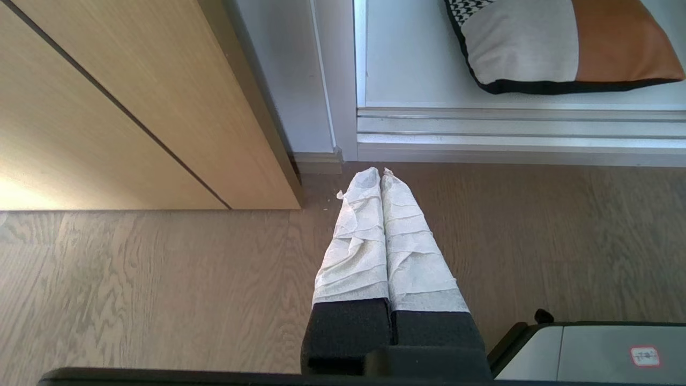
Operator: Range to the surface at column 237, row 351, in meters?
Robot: Approx. 0.680 meters
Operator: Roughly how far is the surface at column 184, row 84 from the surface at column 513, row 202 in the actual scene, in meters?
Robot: Approx. 0.681 meters
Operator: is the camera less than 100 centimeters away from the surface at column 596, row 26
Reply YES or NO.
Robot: YES
